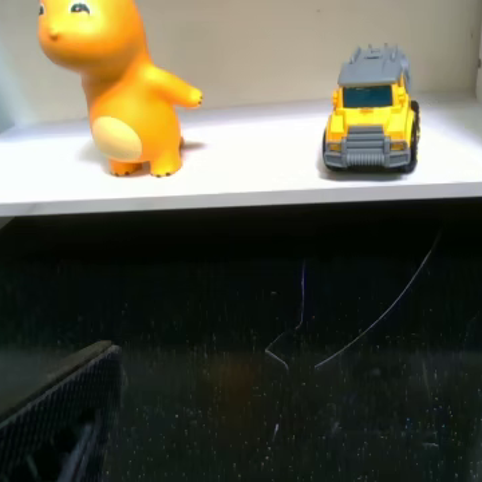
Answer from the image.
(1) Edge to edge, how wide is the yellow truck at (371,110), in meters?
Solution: Somewhere near 0.064 m.
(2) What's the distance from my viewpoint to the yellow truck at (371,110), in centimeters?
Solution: The camera is 29.3 cm from the yellow truck at (371,110).
